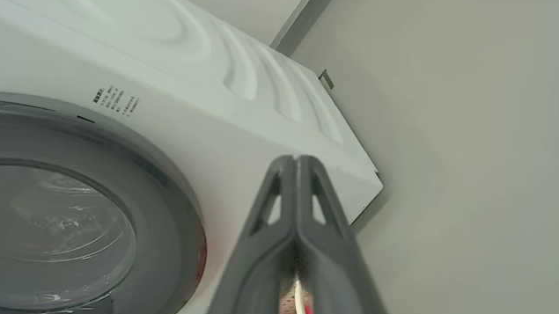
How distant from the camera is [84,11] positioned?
47.5 cm

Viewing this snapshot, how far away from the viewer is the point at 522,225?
49.7 cm

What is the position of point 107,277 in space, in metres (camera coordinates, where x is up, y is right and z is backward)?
(-0.164, -0.236, -0.605)

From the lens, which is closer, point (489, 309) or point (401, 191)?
point (489, 309)

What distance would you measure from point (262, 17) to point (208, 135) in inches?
23.92

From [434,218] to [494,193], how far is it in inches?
3.58

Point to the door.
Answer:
(7,222)

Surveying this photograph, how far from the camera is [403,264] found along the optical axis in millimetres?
619

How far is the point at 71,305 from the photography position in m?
0.61

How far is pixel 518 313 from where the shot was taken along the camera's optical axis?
465 millimetres

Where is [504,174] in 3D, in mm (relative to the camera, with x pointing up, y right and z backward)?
(-21, 279, -540)

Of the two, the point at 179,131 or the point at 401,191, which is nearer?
the point at 179,131

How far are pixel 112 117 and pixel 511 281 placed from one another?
473mm

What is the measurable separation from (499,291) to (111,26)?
0.53m

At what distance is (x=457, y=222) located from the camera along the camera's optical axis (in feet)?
1.87

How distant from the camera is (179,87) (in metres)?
0.50

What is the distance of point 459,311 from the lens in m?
0.52
